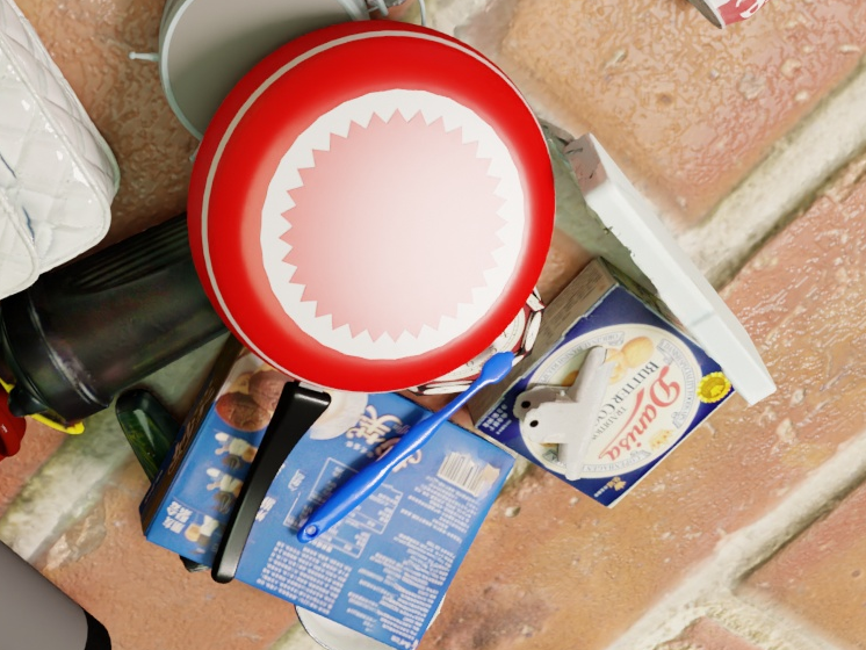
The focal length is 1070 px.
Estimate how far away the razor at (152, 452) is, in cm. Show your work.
Opposite edges: (126, 390), (206, 567)
Physical size across the view ≈ 13.7 cm
Size in pixels = √((206 − 126)² + (567 − 390)²) = 194 px
Depth = focal length × physical size ÷ size in pixels = 1070 × 13.7 ÷ 194 = 75.6 cm
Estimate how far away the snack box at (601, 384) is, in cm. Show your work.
Opposite edges: (659, 310), (527, 461)
Physical size across the view ≈ 14.3 cm
Size in pixels = √((659 − 527)² + (461 − 310)²) = 201 px
Depth = focal length × physical size ÷ size in pixels = 1070 × 14.3 ÷ 201 = 76.1 cm
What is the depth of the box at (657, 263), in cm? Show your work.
Opposite edges: (541, 126), (767, 397)
Physical size across the view ≈ 21.7 cm
Size in pixels = √((767 − 541)² + (397 − 126)²) = 353 px
Depth = focal length × physical size ÷ size in pixels = 1070 × 21.7 ÷ 353 = 65.8 cm
